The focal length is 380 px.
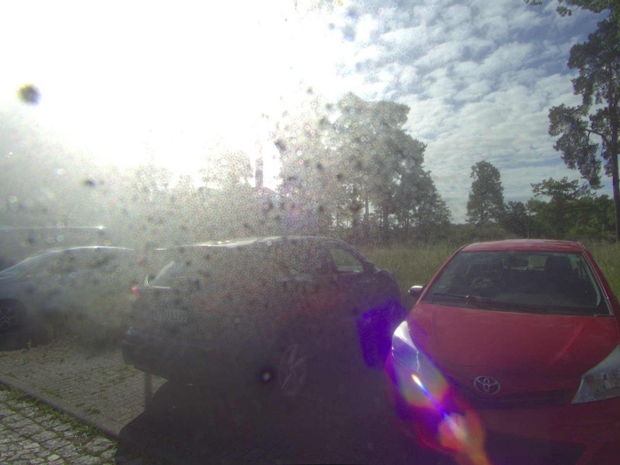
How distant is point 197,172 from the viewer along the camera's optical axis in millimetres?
71077

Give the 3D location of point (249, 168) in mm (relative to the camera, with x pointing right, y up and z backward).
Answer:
(-11102, 11392, -71061)

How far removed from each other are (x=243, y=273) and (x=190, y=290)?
478 millimetres

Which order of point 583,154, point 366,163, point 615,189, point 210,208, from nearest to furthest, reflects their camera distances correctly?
point 615,189 → point 583,154 → point 366,163 → point 210,208

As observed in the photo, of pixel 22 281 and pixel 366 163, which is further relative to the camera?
pixel 366 163

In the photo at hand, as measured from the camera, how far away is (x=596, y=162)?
37.3 meters

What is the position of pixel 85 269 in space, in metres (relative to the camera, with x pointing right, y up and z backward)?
(-4.82, -0.77, -8.32)

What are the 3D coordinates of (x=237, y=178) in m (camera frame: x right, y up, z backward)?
(-12.34, 8.82, -65.62)

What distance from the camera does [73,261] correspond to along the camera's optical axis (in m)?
9.10

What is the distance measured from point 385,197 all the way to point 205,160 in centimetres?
3810

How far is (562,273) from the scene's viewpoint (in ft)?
12.4

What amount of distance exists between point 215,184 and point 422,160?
126 ft

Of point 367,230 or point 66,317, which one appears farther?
point 367,230

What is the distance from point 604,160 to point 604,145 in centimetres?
145

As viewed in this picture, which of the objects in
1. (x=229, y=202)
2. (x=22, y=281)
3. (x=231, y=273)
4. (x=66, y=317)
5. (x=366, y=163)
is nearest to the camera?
(x=231, y=273)

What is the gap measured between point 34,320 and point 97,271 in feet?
4.68

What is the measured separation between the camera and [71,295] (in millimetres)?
8022

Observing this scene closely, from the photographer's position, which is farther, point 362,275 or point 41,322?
point 41,322

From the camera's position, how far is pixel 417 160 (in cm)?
4557

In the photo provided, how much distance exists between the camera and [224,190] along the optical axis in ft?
239

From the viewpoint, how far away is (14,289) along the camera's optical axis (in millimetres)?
7213

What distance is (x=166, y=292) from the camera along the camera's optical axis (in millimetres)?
3436

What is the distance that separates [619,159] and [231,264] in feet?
141
